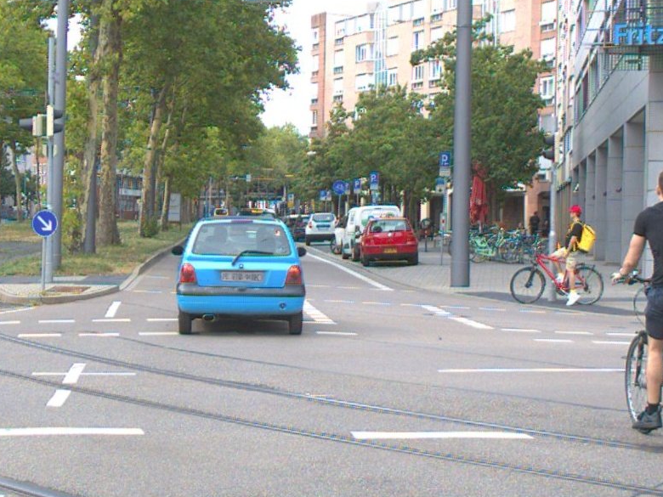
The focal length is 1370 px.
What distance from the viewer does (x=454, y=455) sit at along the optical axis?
9365 millimetres

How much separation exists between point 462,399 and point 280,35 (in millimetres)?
51707

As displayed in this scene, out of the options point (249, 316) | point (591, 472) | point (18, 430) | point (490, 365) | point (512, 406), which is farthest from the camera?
point (249, 316)

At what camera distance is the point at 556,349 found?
16.4m

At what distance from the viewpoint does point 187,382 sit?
12.7 meters

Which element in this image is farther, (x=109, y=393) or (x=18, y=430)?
(x=109, y=393)

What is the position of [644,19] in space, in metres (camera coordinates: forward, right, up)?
(29.01, 6.47, 4.53)

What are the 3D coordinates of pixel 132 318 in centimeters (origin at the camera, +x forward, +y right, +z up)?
(1922, -282, -94)

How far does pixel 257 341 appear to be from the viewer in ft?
54.1

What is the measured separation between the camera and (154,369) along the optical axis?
14.0 m

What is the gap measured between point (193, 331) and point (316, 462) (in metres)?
7.88

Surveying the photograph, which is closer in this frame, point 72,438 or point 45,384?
point 72,438

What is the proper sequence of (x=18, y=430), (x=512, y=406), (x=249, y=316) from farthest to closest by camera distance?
(x=249, y=316) > (x=512, y=406) > (x=18, y=430)

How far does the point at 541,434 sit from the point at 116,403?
3.42 meters

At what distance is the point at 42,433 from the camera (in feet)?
31.1

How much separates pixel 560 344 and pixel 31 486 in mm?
10523

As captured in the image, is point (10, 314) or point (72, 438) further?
point (10, 314)

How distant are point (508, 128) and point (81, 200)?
2863 centimetres

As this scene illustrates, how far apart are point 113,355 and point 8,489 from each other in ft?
24.0

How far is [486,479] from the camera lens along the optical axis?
8428 mm

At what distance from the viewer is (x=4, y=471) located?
27.1 feet

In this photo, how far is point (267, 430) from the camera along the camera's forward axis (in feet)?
33.2

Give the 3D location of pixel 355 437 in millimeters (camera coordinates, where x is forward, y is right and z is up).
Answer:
(10038, 171, -1304)
